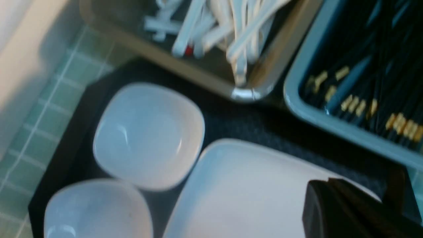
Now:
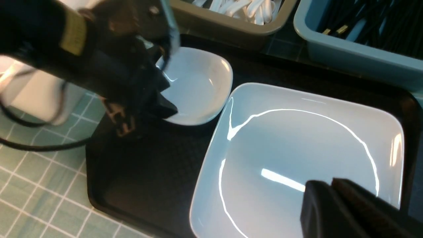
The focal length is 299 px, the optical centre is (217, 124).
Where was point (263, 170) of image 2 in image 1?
out of view
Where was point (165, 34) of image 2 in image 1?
moved
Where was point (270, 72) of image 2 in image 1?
[250, 120]
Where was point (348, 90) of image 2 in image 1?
[337, 153]
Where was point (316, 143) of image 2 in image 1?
[292, 217]
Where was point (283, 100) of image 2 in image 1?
[262, 162]
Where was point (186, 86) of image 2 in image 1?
[148, 130]
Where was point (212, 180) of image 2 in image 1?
out of view
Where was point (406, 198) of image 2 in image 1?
out of view
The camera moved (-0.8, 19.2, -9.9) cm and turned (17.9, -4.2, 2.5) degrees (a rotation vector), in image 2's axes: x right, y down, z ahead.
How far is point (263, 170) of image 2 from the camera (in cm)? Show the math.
Match in image 1: out of view, so can't triangulate
Depth by eye ~ 40.6 cm
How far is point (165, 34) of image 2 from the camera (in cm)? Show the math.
Match in image 1: it moved, so can't triangulate
Depth by eye ~ 29.1 cm
